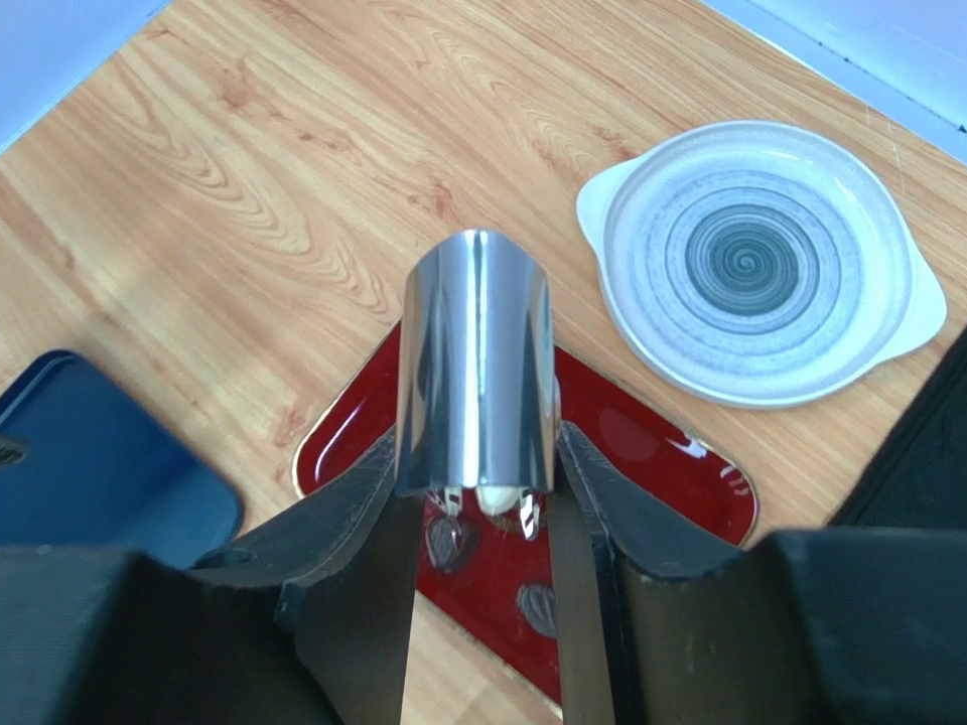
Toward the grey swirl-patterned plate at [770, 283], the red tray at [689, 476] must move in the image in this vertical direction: up.
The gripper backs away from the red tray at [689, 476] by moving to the left.
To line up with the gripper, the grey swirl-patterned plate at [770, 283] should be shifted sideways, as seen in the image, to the left.
